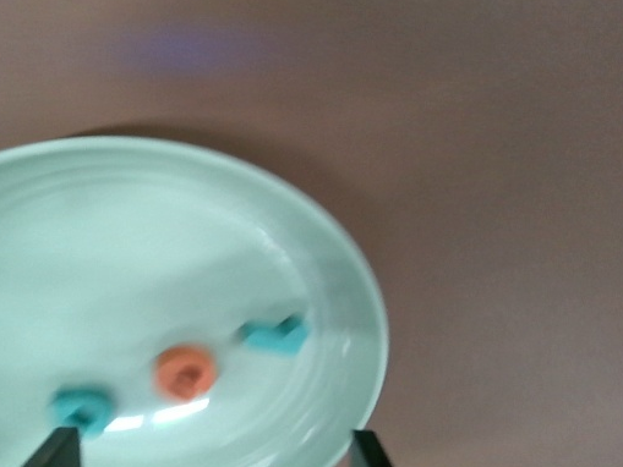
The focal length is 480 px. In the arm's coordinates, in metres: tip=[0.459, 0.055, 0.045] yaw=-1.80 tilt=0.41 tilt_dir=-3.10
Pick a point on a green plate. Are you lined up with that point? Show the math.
Green plate: at (42, 256)
Going straight down, the gripper lands at: (213, 368)
Offset right in the picture ≈ -0.058 m
Offset up in the picture ≈ 0.054 m
Picture right, in the arm's axes = (cos(yaw), sin(yaw)) = (cos(-1.80), sin(-1.80)) = (-0.227, -0.974)
Picture up, in the arm's axes = (-sin(yaw), cos(yaw)) = (0.974, -0.227)
Move = offset right · picture right + offset up · picture up = -0.058 · (-0.227, -0.974) + 0.054 · (0.974, -0.227) = (0.066, 0.044) m
Goal = tip + move = (0.459, 0.055) + (0.066, 0.044) = (0.525, 0.099) m
Distance to move = √(0.066² + 0.044²) = 0.079 m
Lined up (within 0.02 m)? 0.079 ≥ 0.02, so no
